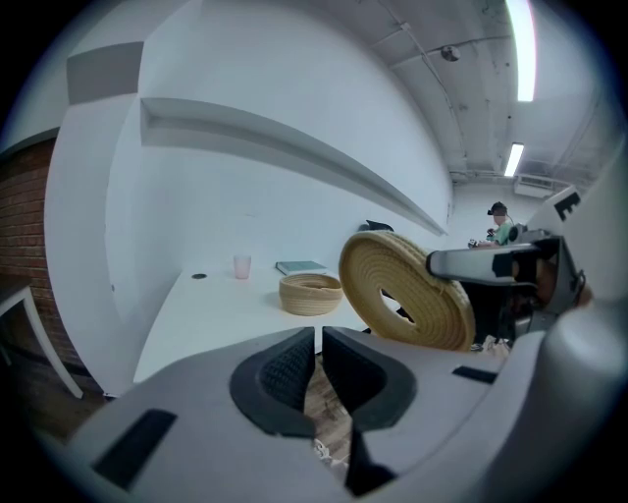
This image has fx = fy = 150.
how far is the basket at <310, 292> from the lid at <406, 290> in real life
Around 11.1 inches
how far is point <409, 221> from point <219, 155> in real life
Around 85.9 inches
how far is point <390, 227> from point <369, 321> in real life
Around 49.1 inches
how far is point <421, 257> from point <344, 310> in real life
Around 15.3 inches
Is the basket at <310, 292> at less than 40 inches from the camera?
Yes
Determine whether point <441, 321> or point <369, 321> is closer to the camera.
Point <441, 321>
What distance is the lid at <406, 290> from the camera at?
Around 6.2 inches
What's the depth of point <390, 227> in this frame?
Around 49.9 inches
